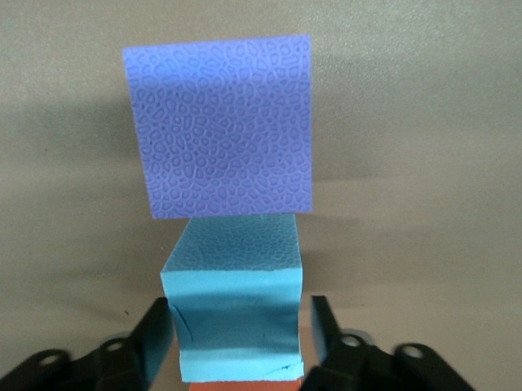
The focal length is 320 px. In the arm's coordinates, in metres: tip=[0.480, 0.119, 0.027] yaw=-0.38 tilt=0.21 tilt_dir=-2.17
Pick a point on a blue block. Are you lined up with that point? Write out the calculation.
Blue block: pixel (232, 326)
Going straight down, the gripper lands at: (242, 311)
Offset right in the picture ≈ 0.000 m
Offset up in the picture ≈ 0.017 m (as if seen from straight overhead; perspective puts the point's pixel below the landing spot)
Picture right, in the arm's axes = (cos(yaw), sin(yaw)) = (cos(-0.38), sin(-0.38)) = (0.929, -0.371)
Picture up, in the arm's axes = (-sin(yaw), cos(yaw)) = (0.371, 0.929)
Move = offset right × picture right + offset up × picture up = 0.000 × (0.929, -0.371) + 0.017 × (0.371, 0.929) = (0.006, 0.016) m
New position = tip + move = (0.480, 0.119) + (0.006, 0.016) = (0.486, 0.135) m
Distance to move = √(0.006² + 0.016²) = 0.017 m
Lined up (within 0.02 m)? 0.017 < 0.02, so yes
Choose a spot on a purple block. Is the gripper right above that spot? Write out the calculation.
Purple block: pixel (220, 127)
Going straight down, the gripper lands at: (242, 311)
Offset right in the picture ≈ -0.001 m
Offset up in the picture ≈ 0.097 m
Picture right, in the arm's axes = (cos(yaw), sin(yaw)) = (cos(-0.38), sin(-0.38)) = (0.929, -0.371)
Picture up, in the arm's axes = (-sin(yaw), cos(yaw)) = (0.371, 0.929)
Move = offset right × picture right + offset up × picture up = -0.001 × (0.929, -0.371) + 0.097 × (0.371, 0.929) = (0.035, 0.090) m
New position = tip + move = (0.480, 0.119) + (0.035, 0.090) = (0.515, 0.209) m
Distance to move = √(0.035² + 0.090²) = 0.097 m
Lined up (within 0.02 m)? 0.097 ≥ 0.02, so no
